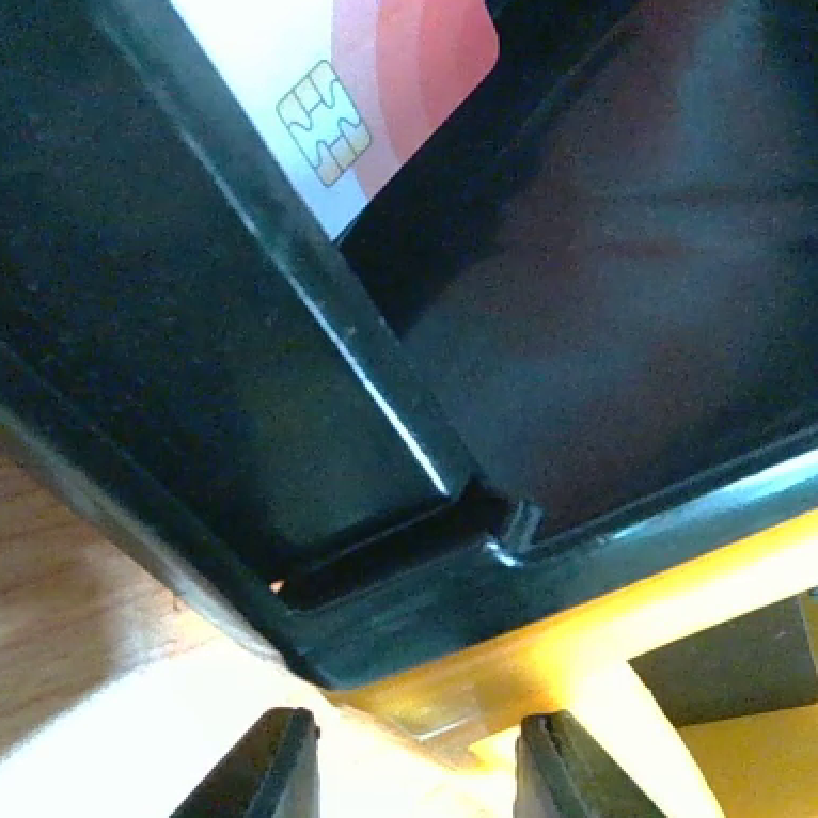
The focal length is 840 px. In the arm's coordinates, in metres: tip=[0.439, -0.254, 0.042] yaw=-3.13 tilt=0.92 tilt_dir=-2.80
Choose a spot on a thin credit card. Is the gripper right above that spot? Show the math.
Thin credit card: at (349, 43)
Spot straight below the gripper: (412, 759)
Offset right in the picture ≈ 0.002 m
Offset up in the picture ≈ 0.079 m
Picture right, in the arm's axes = (cos(yaw), sin(yaw)) = (cos(-3.13), sin(-3.13)) = (-1.000, -0.012)
Picture up, in the arm's axes = (-sin(yaw), cos(yaw)) = (0.012, -1.000)
Move = offset right * picture right + offset up * picture up = 0.002 * (-1.000, -0.012) + 0.079 * (0.012, -1.000) = (-0.001, -0.079) m
New position = tip + move = (0.439, -0.254) + (-0.001, -0.079) = (0.438, -0.333) m
Distance to move = sqrt((-0.001)^2 + (-0.079)^2) = 0.079 m
Lined up (within 0.02 m)? 0.079 >= 0.02, so no
